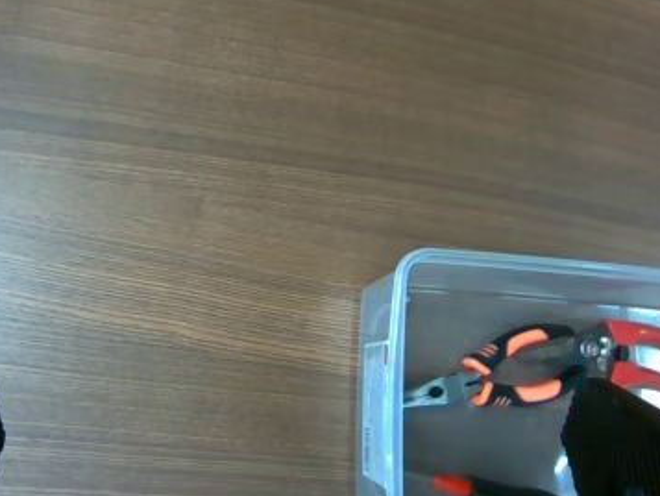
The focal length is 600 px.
Is the pliers left or right of the robot hand?
Options: left | right
Answer:
right
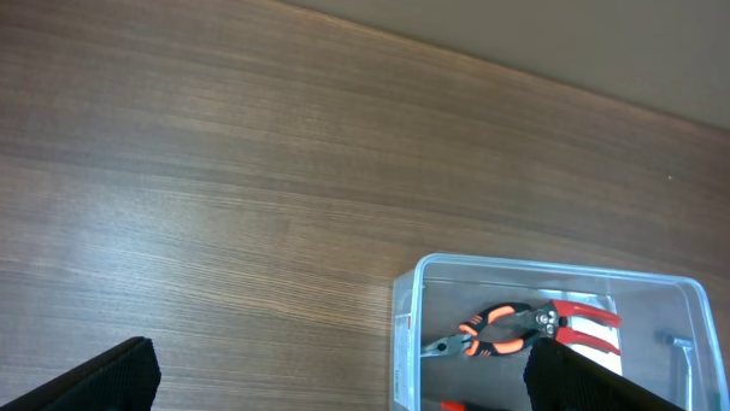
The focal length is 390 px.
Is the pliers located at column 543, row 320 left or right of the robot hand?
Options: right | left
Answer:
right
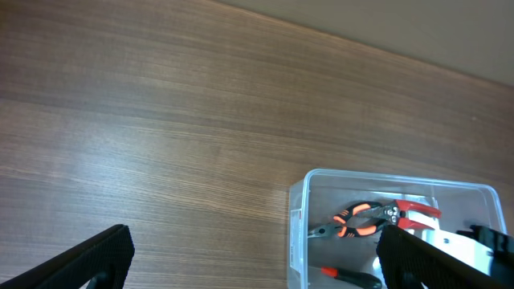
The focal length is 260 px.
Is the pliers left or right of the robot hand?
Options: right | left
Answer:
right
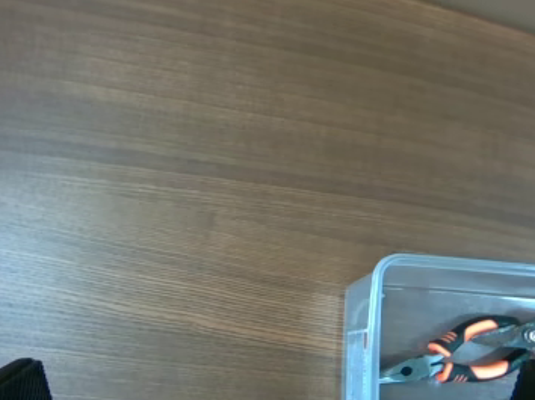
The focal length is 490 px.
Is the pliers left or right of the robot hand?
Options: right | left
Answer:
right
